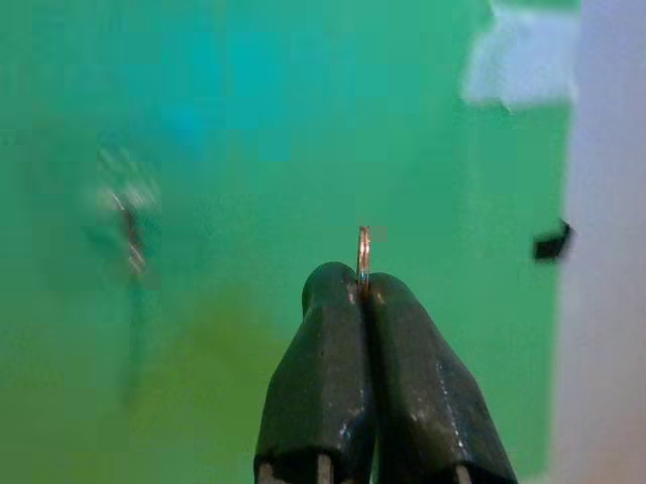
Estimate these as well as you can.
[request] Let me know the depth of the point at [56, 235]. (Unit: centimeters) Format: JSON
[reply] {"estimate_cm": 12.7}
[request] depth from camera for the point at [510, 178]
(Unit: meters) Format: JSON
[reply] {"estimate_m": 0.217}
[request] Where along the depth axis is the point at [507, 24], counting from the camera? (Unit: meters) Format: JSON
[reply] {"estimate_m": 0.195}
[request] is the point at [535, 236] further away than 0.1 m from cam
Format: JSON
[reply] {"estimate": true}
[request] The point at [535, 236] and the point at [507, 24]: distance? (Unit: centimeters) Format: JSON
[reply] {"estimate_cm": 11.5}
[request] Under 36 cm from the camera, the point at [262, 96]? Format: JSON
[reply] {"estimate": true}
